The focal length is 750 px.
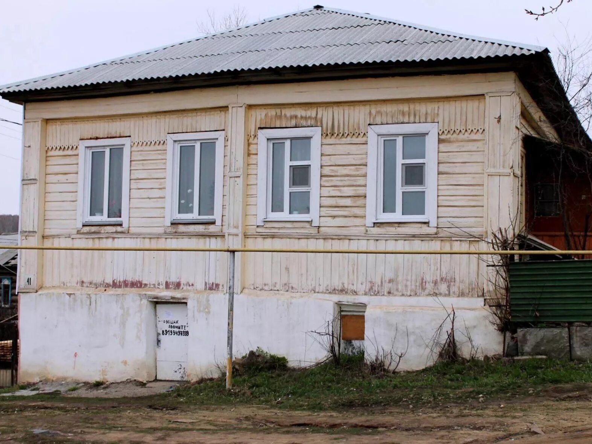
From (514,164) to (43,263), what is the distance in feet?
27.3

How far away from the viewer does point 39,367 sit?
520 inches

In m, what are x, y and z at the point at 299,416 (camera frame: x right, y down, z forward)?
(0.05, 2.26, 8.77)

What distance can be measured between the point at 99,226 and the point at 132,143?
5.16 ft

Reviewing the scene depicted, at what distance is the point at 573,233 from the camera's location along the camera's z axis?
1418 cm

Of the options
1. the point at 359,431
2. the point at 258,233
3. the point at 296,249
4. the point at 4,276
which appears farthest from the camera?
the point at 4,276

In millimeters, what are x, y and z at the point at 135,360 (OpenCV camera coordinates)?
(-2687, 2327, 12630)

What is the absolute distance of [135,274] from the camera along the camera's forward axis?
12935 millimetres

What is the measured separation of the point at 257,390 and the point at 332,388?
1.08 m

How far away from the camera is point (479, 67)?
11.1 metres

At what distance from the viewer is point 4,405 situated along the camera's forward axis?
11050mm

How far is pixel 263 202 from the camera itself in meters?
12.2

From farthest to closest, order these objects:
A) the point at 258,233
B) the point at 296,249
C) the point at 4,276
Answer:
the point at 4,276
the point at 258,233
the point at 296,249

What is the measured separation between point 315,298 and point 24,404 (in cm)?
460

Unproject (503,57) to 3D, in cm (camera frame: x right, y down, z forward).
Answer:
(295, -234, 1071)

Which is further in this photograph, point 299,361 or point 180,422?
point 299,361

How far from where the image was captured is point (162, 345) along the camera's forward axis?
1270cm

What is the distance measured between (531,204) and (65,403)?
9.03 metres

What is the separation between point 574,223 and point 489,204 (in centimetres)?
446

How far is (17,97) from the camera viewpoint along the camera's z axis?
44.8ft

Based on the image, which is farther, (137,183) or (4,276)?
(4,276)

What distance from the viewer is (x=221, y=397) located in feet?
34.4

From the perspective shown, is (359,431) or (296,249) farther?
(296,249)
